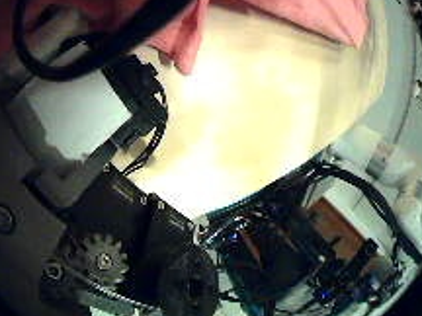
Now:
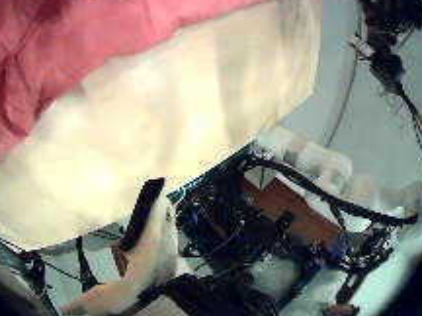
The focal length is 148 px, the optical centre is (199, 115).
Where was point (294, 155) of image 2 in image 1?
[381, 161]
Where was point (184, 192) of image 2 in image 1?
[232, 205]
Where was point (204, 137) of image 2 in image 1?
[291, 113]
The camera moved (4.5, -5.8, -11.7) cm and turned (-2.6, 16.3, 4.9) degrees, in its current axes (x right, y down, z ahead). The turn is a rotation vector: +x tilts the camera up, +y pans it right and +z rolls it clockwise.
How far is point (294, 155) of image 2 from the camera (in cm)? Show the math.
In image 1: (381, 161)
Lens distortion: too large to triangulate
Depth ≈ 37.1 cm
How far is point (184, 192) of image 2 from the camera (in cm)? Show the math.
In image 1: (232, 205)
Lens distortion: too large to triangulate
Depth ≈ 39.4 cm
